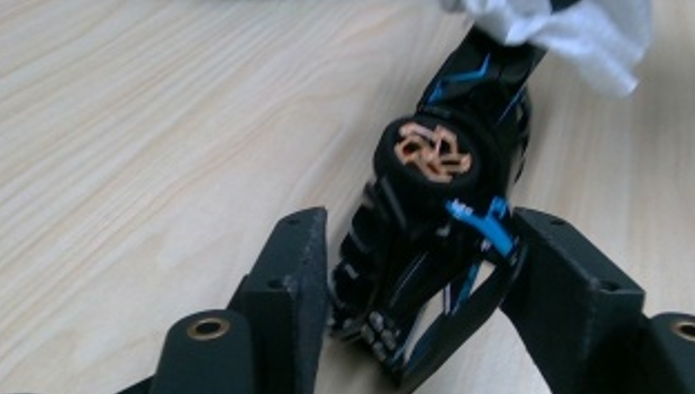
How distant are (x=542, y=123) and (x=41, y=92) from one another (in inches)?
8.65

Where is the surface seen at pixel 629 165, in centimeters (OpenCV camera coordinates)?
(12.7, -1.4, 21.0)

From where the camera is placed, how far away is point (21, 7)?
0.821 ft

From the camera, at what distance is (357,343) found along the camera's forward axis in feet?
0.466

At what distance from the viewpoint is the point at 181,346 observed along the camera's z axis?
62mm

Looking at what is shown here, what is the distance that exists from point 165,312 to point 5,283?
0.048 meters

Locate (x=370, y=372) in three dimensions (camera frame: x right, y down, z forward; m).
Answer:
(0.007, 0.050, 0.136)

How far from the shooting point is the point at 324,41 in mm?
257

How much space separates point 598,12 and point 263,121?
13.1 centimetres

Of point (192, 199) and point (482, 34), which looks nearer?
point (482, 34)

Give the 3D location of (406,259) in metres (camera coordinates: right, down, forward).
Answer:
(0.011, 0.012, 0.091)

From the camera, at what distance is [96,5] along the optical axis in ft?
0.850

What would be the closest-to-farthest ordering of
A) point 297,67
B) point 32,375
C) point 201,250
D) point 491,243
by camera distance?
point 491,243, point 32,375, point 201,250, point 297,67

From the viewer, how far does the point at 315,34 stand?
260 mm

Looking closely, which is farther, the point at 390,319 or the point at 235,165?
the point at 235,165

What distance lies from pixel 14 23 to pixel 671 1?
41.0 centimetres

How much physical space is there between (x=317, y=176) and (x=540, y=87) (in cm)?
13.4

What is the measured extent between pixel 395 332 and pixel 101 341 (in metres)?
0.087

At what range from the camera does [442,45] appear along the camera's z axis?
0.870 feet

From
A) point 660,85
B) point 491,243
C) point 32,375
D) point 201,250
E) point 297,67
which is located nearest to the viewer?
point 491,243

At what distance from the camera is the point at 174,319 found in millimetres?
143

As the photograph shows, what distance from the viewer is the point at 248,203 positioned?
6.94 inches

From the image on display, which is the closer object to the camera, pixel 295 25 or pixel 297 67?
pixel 297 67
